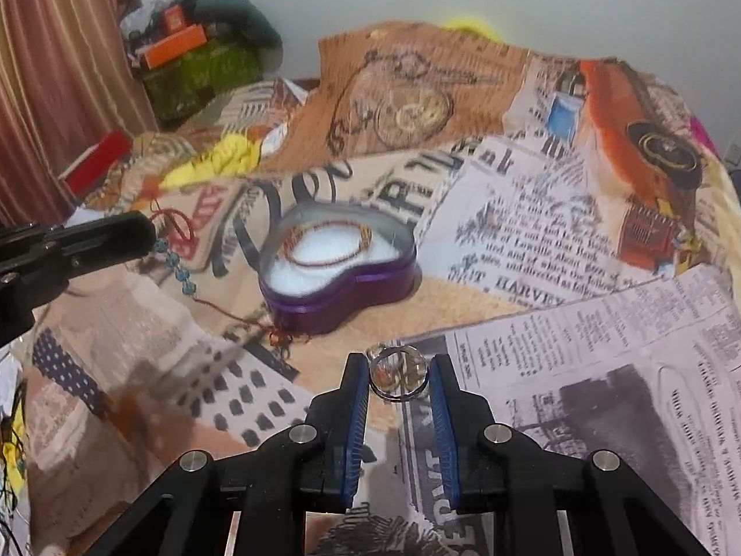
the newspaper-print bedspread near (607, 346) distance to camera - 18.7 centimetres.
breadth of the purple heart-shaped tin - 10.2 centimetres.
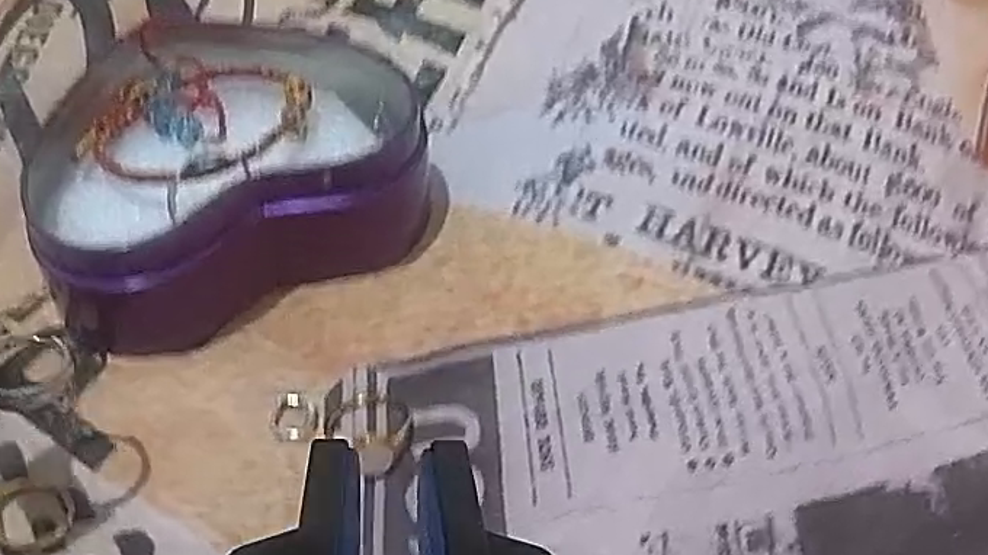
the purple heart-shaped box distance to camera - 20.0 centimetres.
breadth of the purple heart-shaped box - 10.0 centimetres.
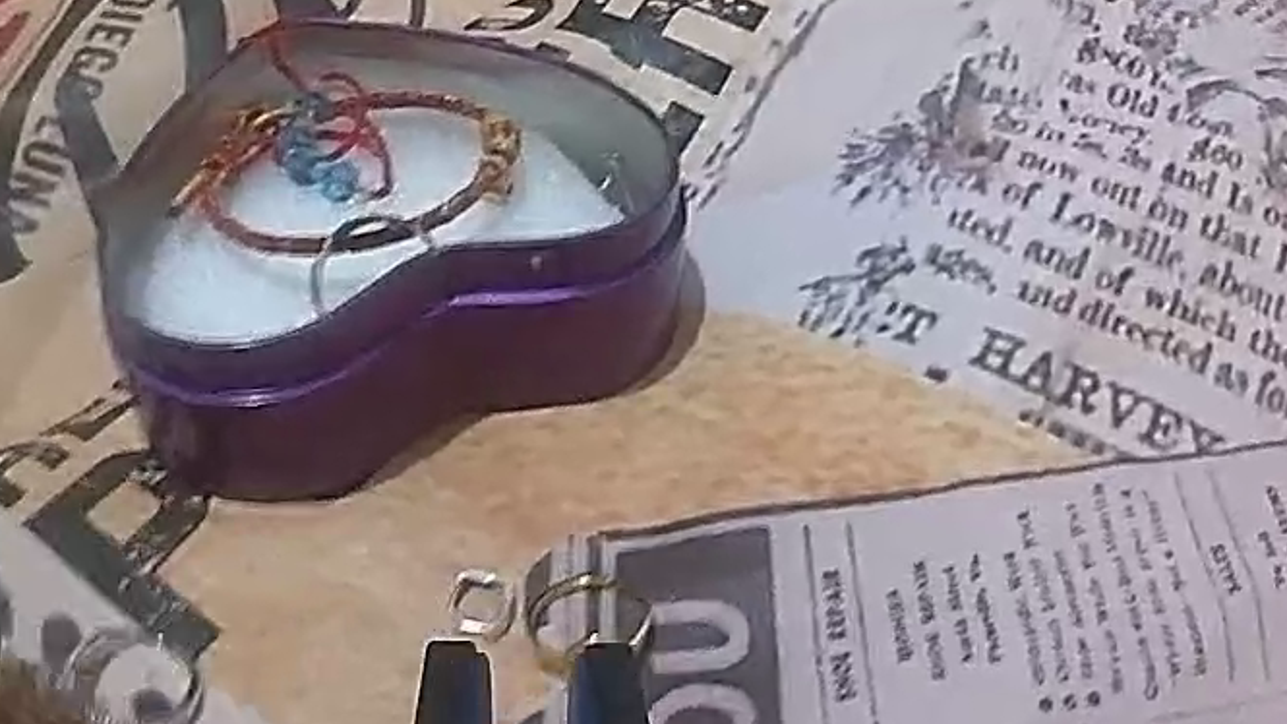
the heart-shaped tin distance to camera - 19.3 centimetres.
breadth of the heart-shaped tin - 10.1 centimetres.
